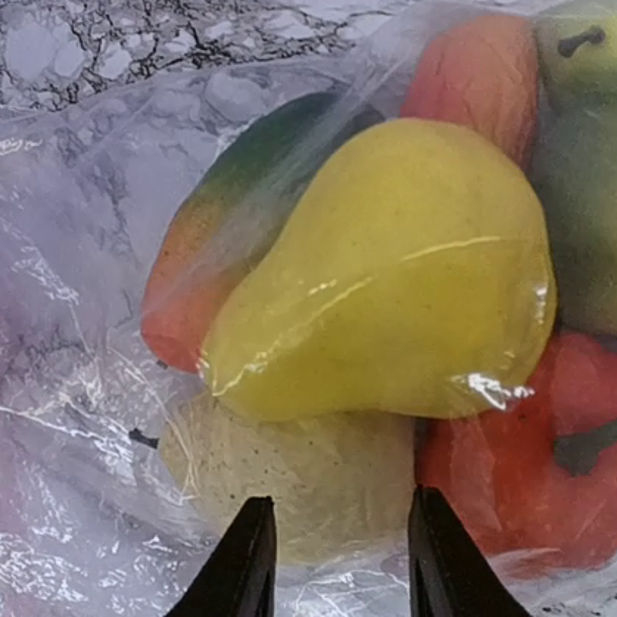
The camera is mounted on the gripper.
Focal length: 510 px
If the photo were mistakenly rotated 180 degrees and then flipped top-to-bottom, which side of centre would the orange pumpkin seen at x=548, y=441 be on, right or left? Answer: left
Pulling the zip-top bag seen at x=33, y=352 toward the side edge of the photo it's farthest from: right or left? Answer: right
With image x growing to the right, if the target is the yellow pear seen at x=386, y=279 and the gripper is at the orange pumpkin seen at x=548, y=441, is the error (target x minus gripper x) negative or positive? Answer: negative
